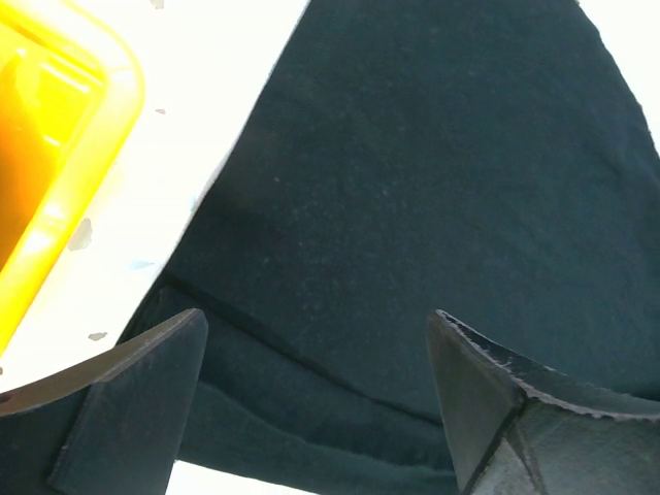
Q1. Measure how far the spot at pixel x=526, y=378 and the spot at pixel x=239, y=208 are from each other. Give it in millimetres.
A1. 162mm.

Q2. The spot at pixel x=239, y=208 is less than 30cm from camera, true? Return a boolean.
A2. True

